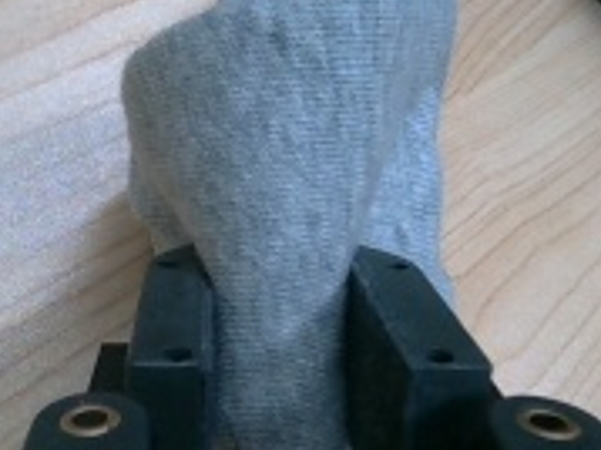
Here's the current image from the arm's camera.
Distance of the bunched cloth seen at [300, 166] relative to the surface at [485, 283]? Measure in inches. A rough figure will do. About 3 in.
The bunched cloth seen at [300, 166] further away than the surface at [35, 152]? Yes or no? No
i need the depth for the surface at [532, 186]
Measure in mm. Somewhere near 176 mm.
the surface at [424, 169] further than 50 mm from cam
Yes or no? Yes
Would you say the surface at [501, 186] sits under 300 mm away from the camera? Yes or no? Yes
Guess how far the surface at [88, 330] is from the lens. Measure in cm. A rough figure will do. Roughly 11 cm.
